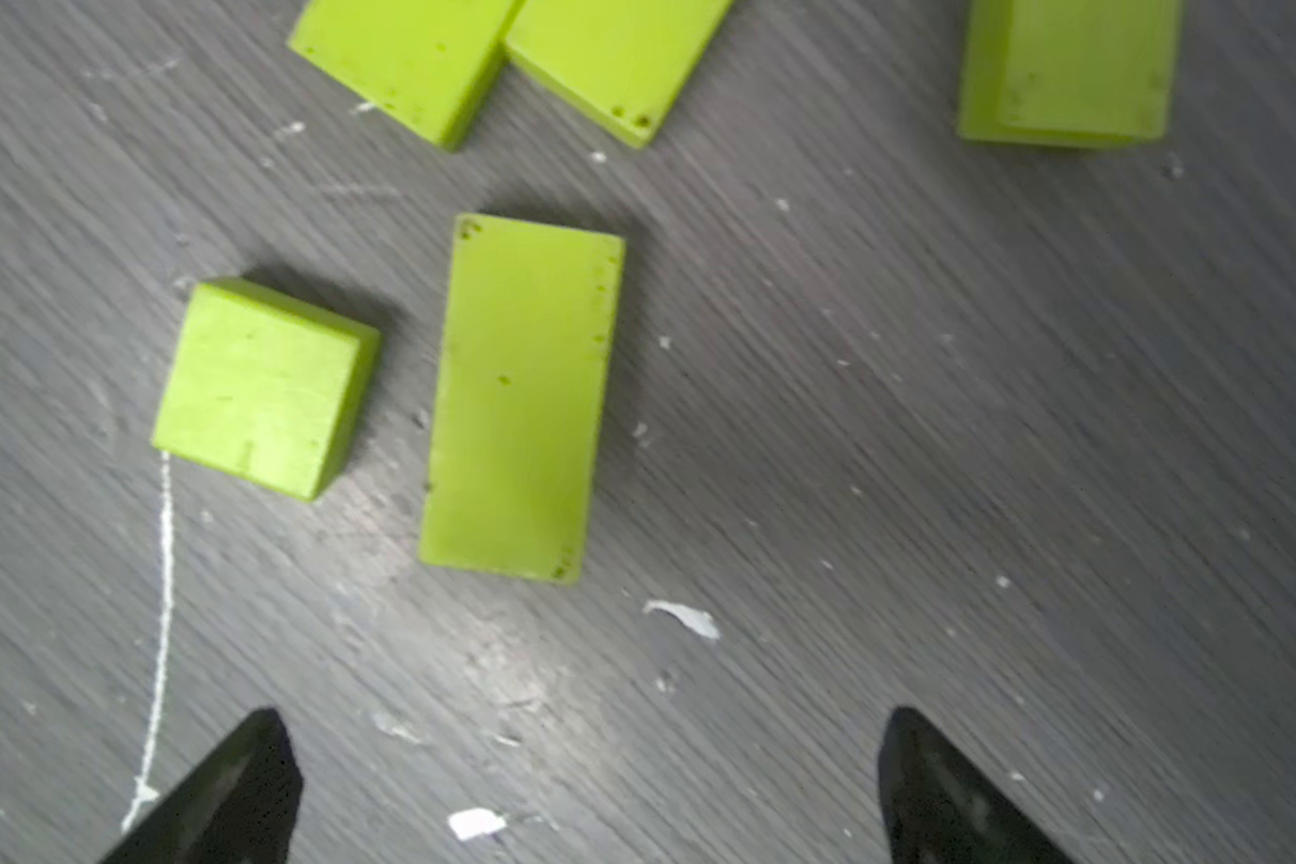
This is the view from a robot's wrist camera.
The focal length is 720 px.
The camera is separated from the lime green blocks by 12.7 centimetres.
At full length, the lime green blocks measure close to 5.8 centimetres.
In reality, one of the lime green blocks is 2.9 centimetres wide.
